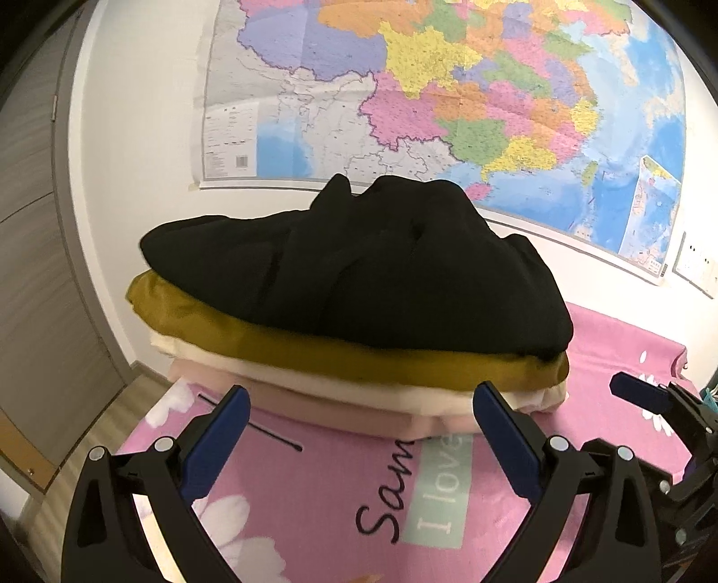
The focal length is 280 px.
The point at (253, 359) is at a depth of 8 inches.
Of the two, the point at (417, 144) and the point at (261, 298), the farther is the point at (417, 144).
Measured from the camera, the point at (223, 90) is 13 inches away.
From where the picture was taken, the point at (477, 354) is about 8 inches away.
